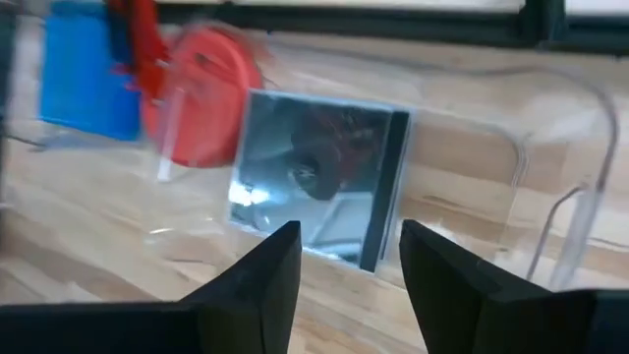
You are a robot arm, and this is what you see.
Query: what's the side-to-side gap from the fingers to the blue tray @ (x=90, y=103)
a: left: 0.27 m
b: right: 0.27 m
Result: a
Query: How far away does the blue tray sit from the point where this was shot?
a: 0.23 m
b: 0.36 m
c: 0.57 m
Result: b
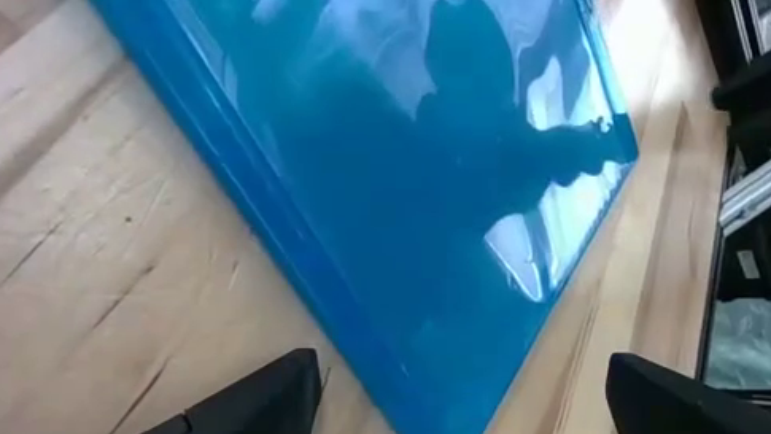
Query: How far away does the blue case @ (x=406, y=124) sit from the point where this was shot?
a: 0.13 m
b: 0.26 m
Result: a
